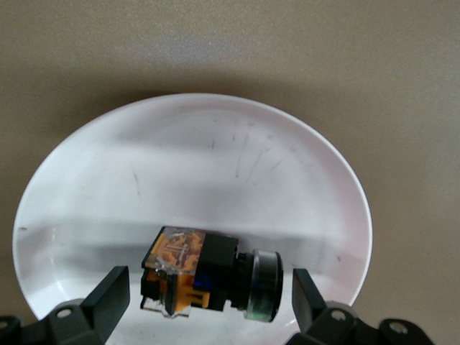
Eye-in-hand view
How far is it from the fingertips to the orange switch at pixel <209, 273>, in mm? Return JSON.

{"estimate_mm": 37}

